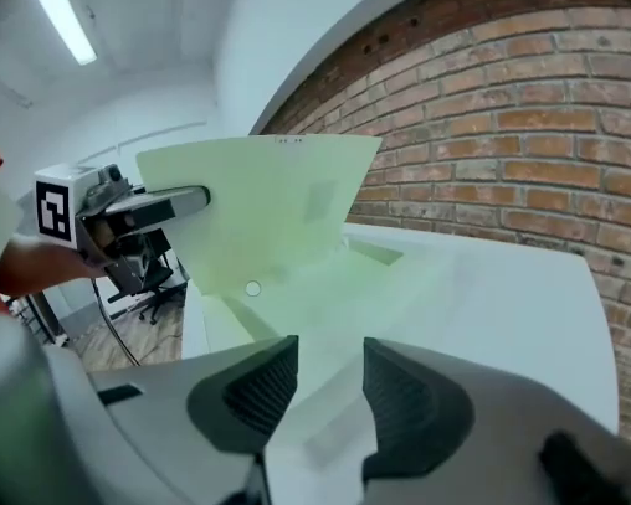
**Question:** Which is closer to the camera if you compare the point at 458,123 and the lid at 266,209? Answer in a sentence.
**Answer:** From the camera's viewpoint, the closer of the point at 458,123 and the lid at 266,209 is the lid at 266,209.

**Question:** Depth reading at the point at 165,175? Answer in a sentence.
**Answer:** Relative to the camera, the point at 165,175 sits at a depth of 0.153 metres.

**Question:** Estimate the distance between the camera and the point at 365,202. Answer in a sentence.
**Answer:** From the lens, the point at 365,202 is about 0.763 metres away.

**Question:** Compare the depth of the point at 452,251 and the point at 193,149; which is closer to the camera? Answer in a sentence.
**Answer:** In the depth comparison of the point at 452,251 and the point at 193,149, the closer one is the point at 193,149.

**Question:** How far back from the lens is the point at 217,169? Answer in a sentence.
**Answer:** The point at 217,169 lies at roughly 0.177 metres from the camera.

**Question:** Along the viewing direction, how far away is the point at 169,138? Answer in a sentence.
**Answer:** Looking through the camera, the point at 169,138 is about 2.027 metres away.

